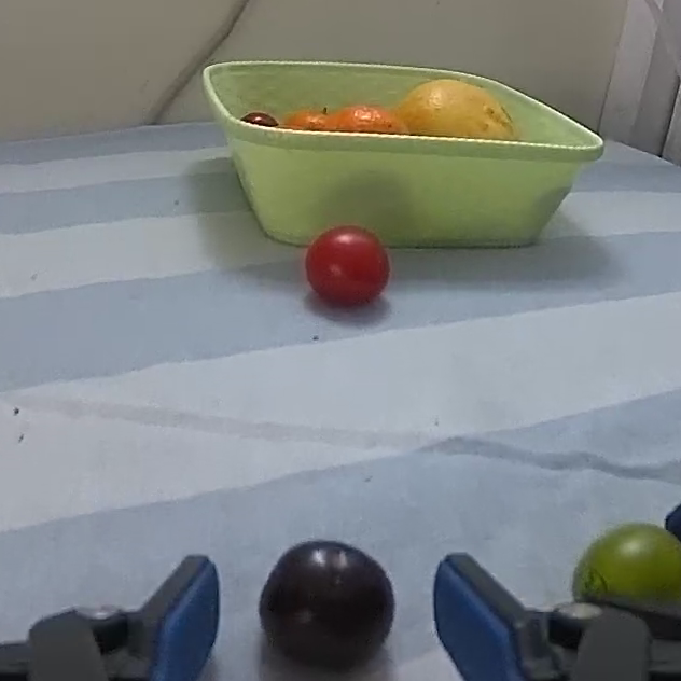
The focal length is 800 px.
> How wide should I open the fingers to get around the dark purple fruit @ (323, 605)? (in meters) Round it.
Around 0.03 meters
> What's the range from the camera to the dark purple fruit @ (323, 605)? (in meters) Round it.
Around 0.15 meters
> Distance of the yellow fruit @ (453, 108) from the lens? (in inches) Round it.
Around 14 inches
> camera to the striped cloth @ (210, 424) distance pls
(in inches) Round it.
Around 9 inches
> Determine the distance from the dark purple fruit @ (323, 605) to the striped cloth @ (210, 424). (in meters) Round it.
Around 0.09 meters
